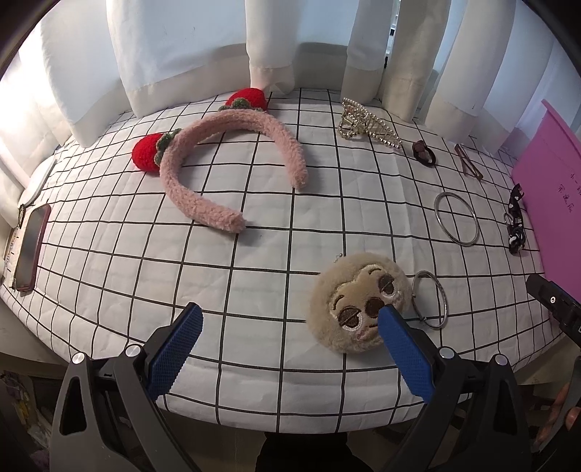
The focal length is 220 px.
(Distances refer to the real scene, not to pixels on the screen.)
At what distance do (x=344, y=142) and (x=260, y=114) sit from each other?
0.11 m

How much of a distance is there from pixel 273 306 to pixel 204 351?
66mm

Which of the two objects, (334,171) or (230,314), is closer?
(230,314)

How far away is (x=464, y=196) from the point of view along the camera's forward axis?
0.22 metres

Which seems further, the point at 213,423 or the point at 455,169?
the point at 455,169

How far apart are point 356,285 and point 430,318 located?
9.6 cm

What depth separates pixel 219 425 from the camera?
12.6 centimetres

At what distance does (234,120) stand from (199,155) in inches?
2.38

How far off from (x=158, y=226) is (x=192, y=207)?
5.3cm

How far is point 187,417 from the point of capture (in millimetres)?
125

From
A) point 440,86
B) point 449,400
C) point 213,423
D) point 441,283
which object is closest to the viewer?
point 449,400

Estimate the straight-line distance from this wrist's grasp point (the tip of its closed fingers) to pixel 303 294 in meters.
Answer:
0.04

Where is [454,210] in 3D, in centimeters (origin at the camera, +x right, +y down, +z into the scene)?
(19.6, -3.9, 21.2)

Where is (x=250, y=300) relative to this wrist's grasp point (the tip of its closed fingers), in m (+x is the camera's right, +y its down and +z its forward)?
(-0.032, 0.010, 0.038)

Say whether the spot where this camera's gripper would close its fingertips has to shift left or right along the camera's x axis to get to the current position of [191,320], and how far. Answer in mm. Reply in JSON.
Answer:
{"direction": "left", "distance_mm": 47}

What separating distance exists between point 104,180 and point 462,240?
0.47 meters

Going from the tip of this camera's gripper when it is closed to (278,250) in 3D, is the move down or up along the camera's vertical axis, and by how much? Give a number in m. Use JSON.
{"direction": "up", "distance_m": 0.028}

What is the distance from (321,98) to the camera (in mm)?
295

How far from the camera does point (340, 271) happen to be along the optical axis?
0.456 feet

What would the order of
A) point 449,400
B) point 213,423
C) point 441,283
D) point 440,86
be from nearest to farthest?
point 449,400 → point 213,423 → point 441,283 → point 440,86

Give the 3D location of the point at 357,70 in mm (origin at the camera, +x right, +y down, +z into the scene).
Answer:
(93, -241, 232)

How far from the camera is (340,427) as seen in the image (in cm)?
12.6

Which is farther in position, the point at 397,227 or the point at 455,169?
the point at 455,169

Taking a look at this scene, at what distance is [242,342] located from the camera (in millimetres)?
154

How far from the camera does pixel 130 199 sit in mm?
211

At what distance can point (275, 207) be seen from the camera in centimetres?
20.5

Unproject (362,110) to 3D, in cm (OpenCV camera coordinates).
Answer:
(9.0, -16.7, 23.5)
